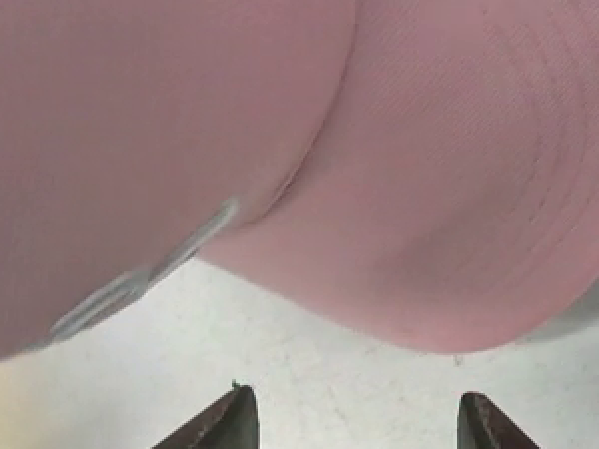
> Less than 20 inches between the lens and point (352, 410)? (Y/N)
Y
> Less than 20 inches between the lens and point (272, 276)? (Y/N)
Y
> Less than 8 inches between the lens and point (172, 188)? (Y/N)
Y
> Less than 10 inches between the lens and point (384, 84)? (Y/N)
Y
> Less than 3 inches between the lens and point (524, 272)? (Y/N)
N
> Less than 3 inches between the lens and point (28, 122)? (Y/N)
N
